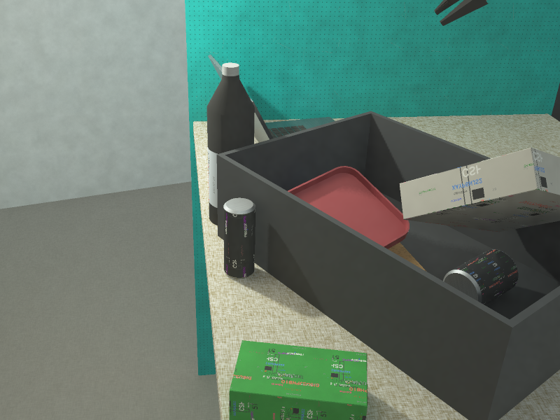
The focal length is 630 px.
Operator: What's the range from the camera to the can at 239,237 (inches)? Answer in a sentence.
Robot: It's roughly 41.2 inches from the lens.
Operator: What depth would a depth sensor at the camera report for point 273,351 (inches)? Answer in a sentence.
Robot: The camera is 33.1 inches from point 273,351.
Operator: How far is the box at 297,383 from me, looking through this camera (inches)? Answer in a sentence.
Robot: The box at 297,383 sits about 31.1 inches away.
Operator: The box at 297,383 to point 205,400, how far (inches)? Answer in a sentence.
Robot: The distance is about 54.3 inches.
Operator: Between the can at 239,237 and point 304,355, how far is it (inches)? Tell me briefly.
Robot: About 10.9 inches, straight-line.
